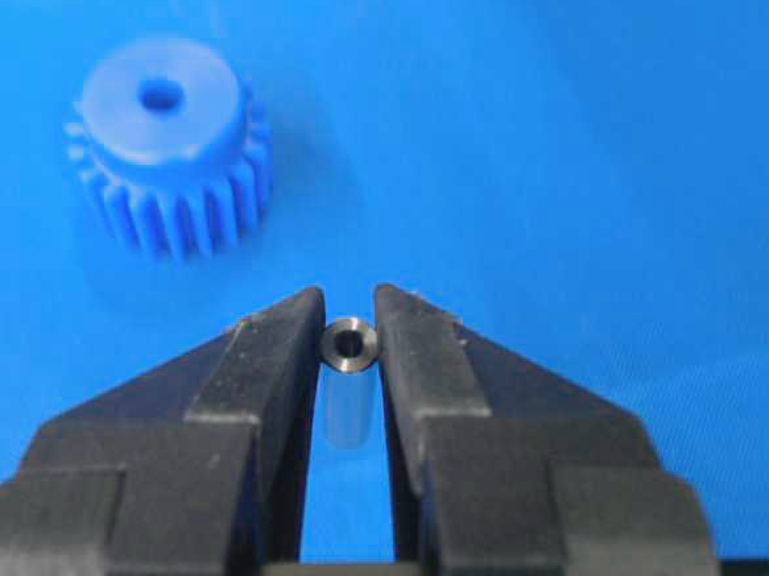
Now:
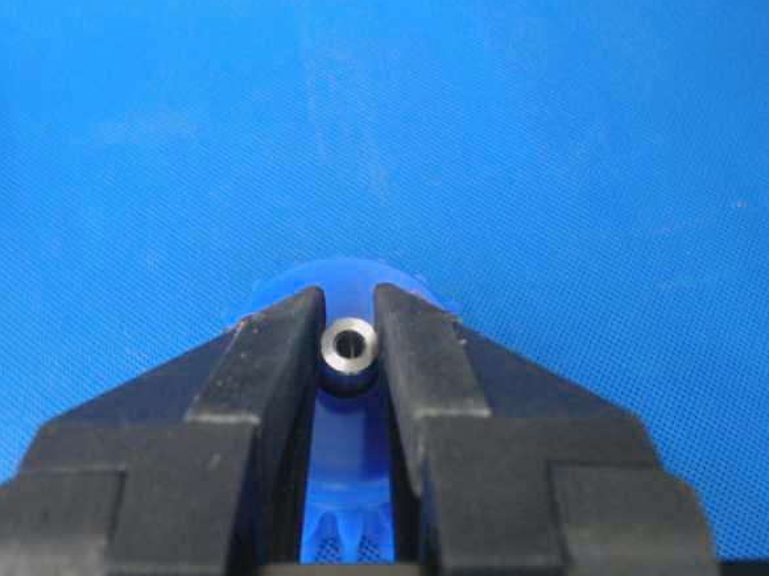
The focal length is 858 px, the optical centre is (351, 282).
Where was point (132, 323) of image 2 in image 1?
[37, 121]
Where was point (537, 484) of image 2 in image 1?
on the gripper
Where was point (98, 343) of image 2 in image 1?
[12, 133]
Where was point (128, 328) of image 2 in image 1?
[34, 124]
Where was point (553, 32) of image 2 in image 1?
out of view
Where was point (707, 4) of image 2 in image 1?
out of view
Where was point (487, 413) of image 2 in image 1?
on the gripper
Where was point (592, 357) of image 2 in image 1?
[354, 137]
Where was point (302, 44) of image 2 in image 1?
out of view
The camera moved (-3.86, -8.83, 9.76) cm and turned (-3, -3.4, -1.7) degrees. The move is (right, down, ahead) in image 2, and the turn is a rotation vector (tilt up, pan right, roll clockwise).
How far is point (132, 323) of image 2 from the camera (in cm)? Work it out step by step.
Match in image 1: (37, 121)
Lens distortion: small
Without the rotation = (37, 121) rotated by (3, 3.4, 1.7) degrees = (96, 69)
Shift in y = 69 - 323 = -254 px
Pixels from centre = 69 - 282 = -213 px
Depth = (focal length * move down - pixels from centre * move ahead) / shift = (858 * (-8.83) - (-213) * 9.76) / (-254) = (-7576.14 - (-2078.88)) / (-254) = -5497.26 / (-254) = 21.6 cm
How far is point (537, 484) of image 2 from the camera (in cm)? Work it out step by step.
Match in image 1: it moves with the camera, so can't triangulate
Estimated depth: about 7.5 cm
